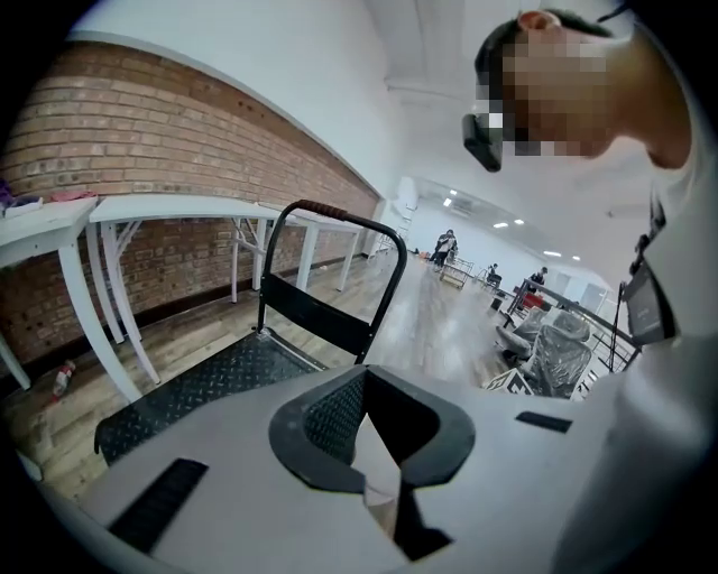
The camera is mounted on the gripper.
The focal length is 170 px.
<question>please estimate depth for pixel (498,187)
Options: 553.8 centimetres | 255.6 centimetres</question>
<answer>255.6 centimetres</answer>
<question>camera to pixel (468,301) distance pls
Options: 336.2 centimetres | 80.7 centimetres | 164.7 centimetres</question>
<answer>336.2 centimetres</answer>
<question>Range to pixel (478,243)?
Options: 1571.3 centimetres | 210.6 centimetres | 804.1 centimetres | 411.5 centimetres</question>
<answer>411.5 centimetres</answer>
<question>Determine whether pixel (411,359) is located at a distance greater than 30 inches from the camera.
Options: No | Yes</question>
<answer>Yes</answer>
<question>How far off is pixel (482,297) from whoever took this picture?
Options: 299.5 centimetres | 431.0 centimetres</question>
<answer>431.0 centimetres</answer>
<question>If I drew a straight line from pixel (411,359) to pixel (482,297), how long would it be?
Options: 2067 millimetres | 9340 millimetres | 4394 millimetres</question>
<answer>4394 millimetres</answer>
